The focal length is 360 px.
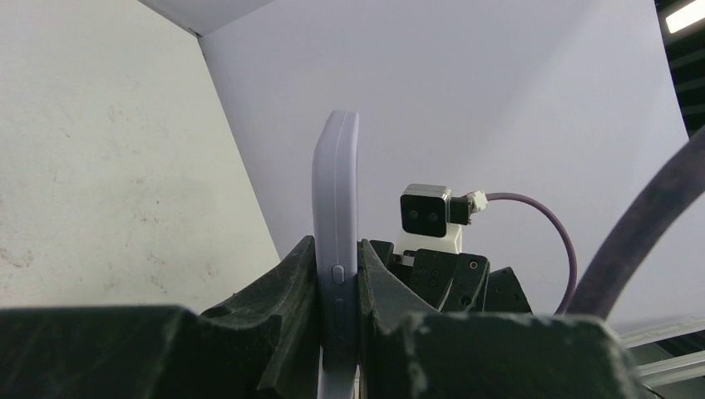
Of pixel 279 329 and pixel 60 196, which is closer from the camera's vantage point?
pixel 279 329

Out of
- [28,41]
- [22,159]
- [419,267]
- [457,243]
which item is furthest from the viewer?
[28,41]

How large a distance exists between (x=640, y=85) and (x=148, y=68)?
3.147ft

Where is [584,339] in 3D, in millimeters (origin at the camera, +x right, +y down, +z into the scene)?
(21, 12, 32)

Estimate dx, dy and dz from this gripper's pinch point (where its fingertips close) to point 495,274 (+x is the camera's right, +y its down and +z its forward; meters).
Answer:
(0.148, 0.053, 0.204)

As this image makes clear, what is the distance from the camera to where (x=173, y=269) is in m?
0.47

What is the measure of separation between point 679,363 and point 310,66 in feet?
3.19

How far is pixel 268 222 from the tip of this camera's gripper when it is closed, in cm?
72.8

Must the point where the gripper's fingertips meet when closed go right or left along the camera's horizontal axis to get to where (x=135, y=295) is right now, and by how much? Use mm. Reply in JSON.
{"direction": "left", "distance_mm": 238}

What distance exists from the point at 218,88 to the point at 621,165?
3.029 ft

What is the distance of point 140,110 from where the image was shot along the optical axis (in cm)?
52.4

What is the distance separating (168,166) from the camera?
54.0cm

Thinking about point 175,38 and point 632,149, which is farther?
point 632,149

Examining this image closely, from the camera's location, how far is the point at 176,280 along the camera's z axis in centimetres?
47.5

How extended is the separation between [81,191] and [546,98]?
0.84m

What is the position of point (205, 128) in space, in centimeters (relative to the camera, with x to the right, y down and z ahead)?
(-27.9, -14.5, 69.0)

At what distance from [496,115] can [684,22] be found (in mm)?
1863

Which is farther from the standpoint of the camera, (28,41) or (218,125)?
(218,125)

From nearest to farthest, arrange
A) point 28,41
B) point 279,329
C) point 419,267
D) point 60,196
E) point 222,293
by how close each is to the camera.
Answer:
1. point 279,329
2. point 419,267
3. point 60,196
4. point 28,41
5. point 222,293

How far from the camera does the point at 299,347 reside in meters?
0.08

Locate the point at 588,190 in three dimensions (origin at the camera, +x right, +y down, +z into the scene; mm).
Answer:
(519, -29, 778)

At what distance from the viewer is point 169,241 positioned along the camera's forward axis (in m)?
0.49

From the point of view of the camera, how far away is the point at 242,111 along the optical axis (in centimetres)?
84.5

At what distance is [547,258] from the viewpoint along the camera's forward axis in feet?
2.64

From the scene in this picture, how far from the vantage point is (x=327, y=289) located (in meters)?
0.11

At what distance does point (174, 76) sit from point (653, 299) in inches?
43.44

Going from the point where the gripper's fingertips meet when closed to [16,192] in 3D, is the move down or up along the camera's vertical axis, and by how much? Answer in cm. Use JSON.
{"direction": "up", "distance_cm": 2.7}
